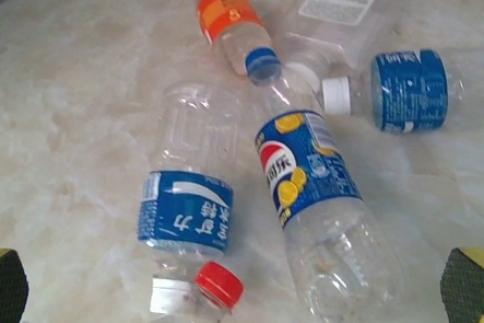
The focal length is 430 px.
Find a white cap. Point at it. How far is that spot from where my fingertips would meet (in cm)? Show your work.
Where the fingertips would meet: at (235, 270), depth ≈ 9.3 cm
White cap: at (337, 96), depth ≈ 33.9 cm
Ahead = object depth - fingertip depth = 33.9 - 9.3 = 24.6 cm
Right of the fingertips ≈ 8.1 cm
Down from the fingertips ≈ -4.4 cm
Straight-line distance = sqrt(ahead^2 + right^2 + down^2) = sqrt(24.6^2 + 8.1^2 + (-4.4)^2) = 26.3 cm
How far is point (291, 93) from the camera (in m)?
0.366
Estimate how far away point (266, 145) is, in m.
0.311
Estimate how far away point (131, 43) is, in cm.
50.6
